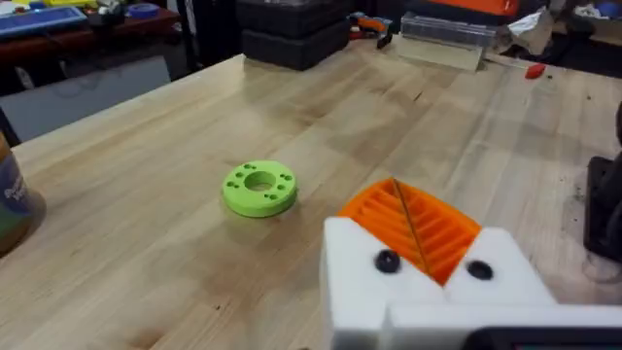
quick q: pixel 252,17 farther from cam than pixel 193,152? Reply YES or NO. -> YES
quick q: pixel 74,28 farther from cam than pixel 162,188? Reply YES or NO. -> YES
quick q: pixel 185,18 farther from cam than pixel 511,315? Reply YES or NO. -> YES
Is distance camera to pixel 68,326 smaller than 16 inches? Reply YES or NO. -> YES
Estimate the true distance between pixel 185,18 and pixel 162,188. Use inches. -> around 95.7 inches
